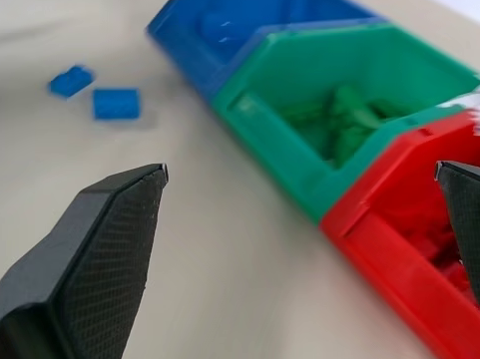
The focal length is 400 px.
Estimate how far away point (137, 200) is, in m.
0.08
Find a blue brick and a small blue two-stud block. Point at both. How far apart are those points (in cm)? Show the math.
Blue brick: pixel (78, 77), depth ≈ 30.1 cm
Small blue two-stud block: pixel (114, 104), depth ≈ 27.7 cm
Difference in the image plane ≈ 4.5 cm
Depth difference = 30.1 − 27.7 = 2.4 cm
Straight-line distance = √(difference in the image plane² + depth difference²) = √(4.5² + 2.4²) = 5.1 cm
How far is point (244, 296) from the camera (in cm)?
19.7
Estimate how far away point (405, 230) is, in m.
0.21
